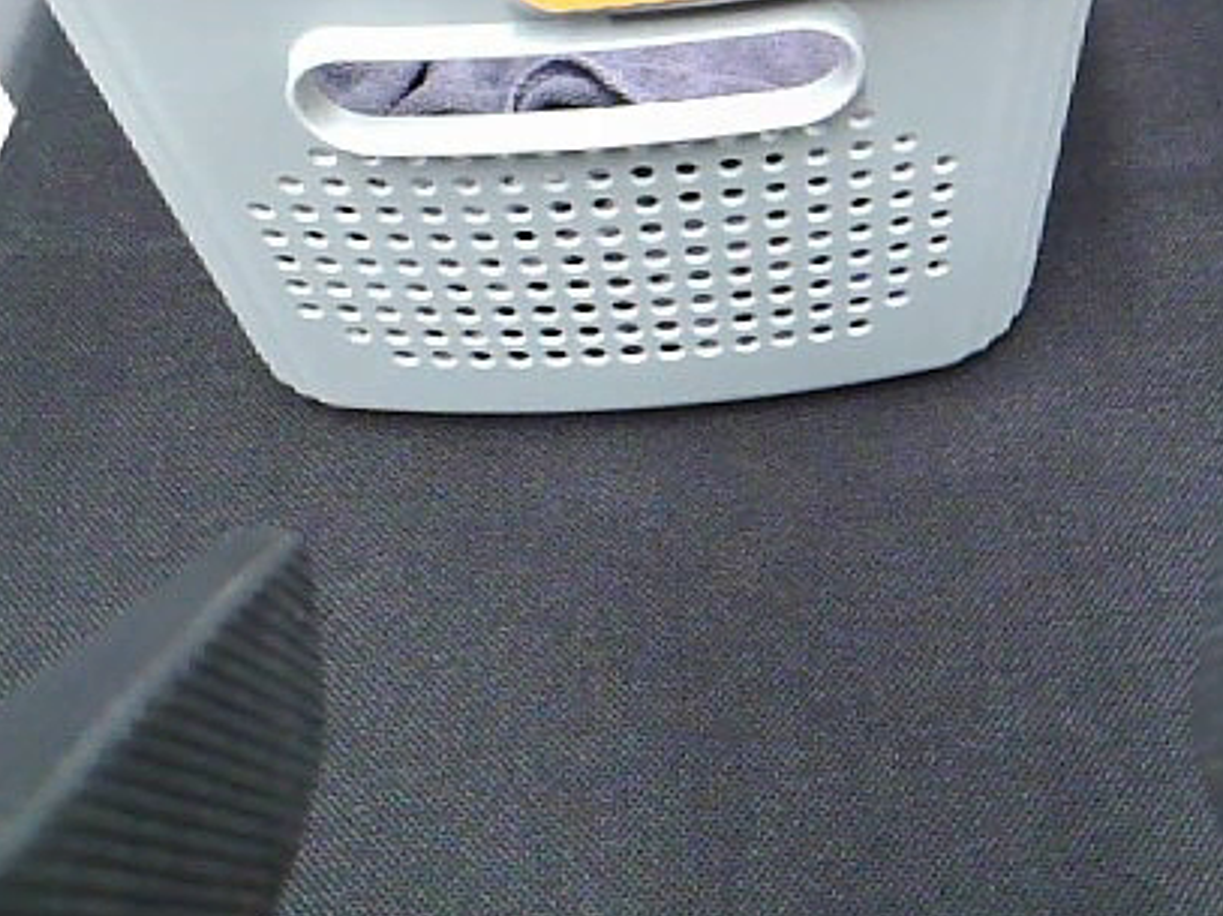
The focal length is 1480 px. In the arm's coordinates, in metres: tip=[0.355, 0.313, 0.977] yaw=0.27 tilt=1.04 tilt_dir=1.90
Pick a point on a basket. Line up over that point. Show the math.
Basket: pixel (836, 232)
Where the gripper would land: below the image
Error right in the image ≈ 0.009 m
Error up in the image ≈ 0.178 m
Image right, in the arm's axes = (cos(yaw), sin(yaw)) = (cos(0.27), sin(0.27)) = (0.964, 0.267)
Image up, in the arm's axes = (-sin(yaw), cos(yaw)) = (-0.267, 0.964)
Move = error right × image right + error up × image up = 0.009 × (0.964, 0.267) + 0.178 × (-0.267, 0.964) = (-0.039, 0.174) m
New position = tip + move = (0.355, 0.313) + (-0.039, 0.174) = (0.316, 0.487) m
Length of the move = √((-0.039)² + 0.174²) = 0.178 m
Lined up before moving (within 0.02 m)? 0.178 ≥ 0.02, so no
